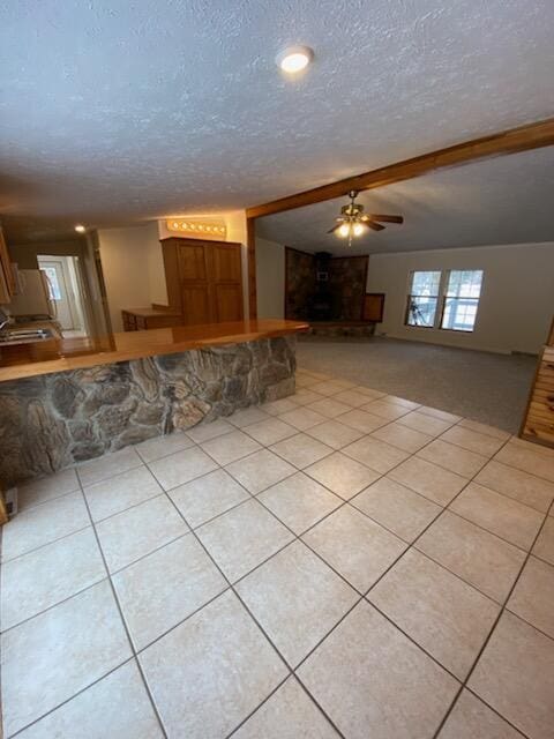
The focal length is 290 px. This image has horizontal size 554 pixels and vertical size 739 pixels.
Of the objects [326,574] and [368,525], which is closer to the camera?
[326,574]

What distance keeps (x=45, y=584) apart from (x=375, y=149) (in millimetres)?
3376

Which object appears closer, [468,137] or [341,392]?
[468,137]

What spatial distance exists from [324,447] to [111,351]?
1.84 m

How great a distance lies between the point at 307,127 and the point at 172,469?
248 cm

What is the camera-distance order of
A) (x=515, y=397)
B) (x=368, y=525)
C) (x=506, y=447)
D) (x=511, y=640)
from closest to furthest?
(x=511, y=640)
(x=368, y=525)
(x=506, y=447)
(x=515, y=397)

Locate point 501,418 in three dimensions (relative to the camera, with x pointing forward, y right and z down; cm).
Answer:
(304, 232, 51)

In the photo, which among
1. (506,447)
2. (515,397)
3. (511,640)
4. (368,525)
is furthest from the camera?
(515,397)

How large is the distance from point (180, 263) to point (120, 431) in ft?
9.71

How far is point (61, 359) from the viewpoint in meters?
1.99

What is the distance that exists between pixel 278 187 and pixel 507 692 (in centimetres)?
386

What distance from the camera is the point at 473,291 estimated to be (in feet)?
20.2

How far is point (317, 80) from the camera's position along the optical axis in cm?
136

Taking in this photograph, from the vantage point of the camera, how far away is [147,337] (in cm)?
263

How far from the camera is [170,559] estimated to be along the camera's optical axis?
59.1 inches

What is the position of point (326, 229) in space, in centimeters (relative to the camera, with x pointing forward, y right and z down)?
(573, 95, -273)

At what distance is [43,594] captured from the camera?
1343 millimetres

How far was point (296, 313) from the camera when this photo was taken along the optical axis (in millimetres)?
7875

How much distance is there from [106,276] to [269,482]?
4.75 metres

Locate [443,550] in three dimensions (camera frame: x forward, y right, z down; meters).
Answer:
(1.55, 0.88, 0.95)

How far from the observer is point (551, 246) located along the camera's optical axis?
5.09m

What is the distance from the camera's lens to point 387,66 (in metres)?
1.30

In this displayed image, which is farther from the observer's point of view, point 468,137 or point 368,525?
point 468,137
